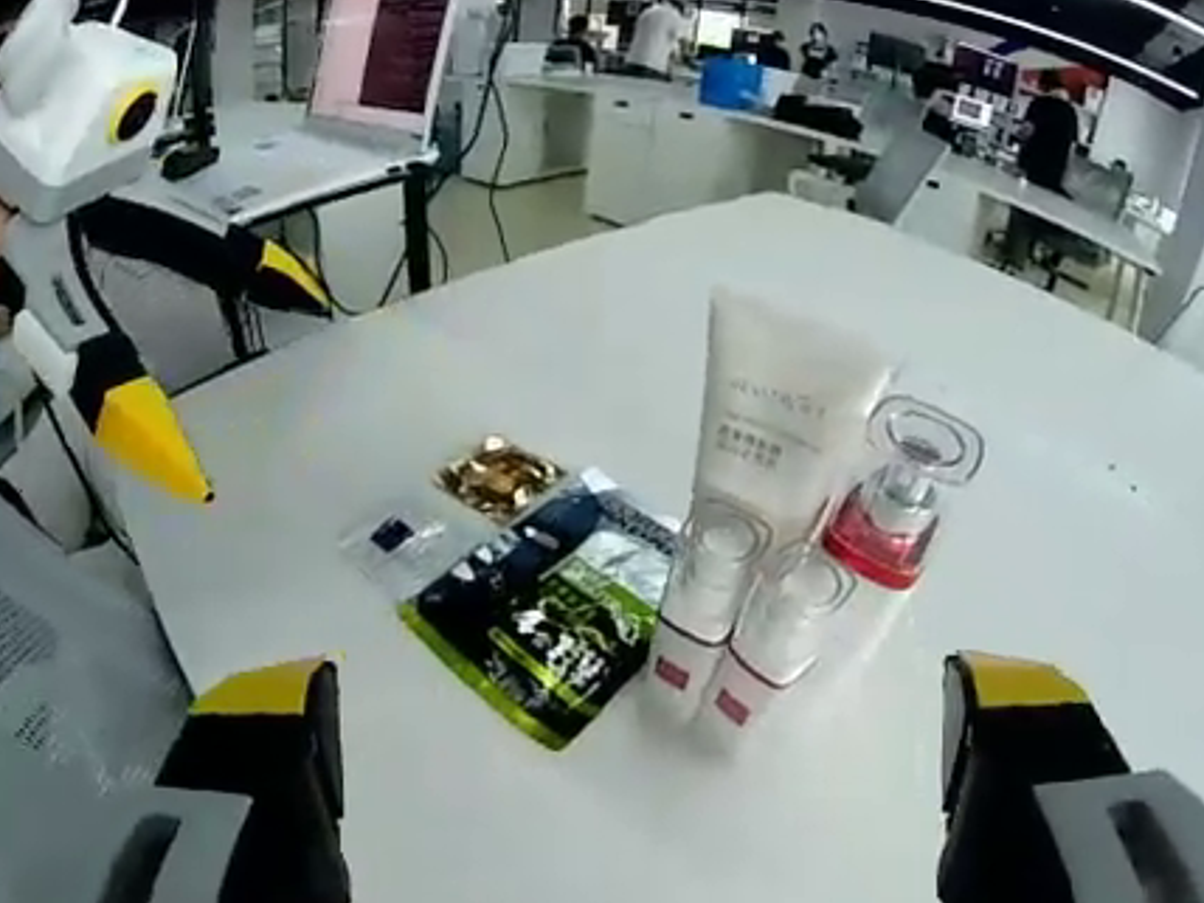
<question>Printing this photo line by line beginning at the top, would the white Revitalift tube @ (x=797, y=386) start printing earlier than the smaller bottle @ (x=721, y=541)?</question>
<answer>yes</answer>
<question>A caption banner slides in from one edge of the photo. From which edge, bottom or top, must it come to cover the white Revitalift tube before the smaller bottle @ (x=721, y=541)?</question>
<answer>top</answer>
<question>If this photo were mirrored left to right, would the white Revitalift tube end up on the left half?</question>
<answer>yes</answer>
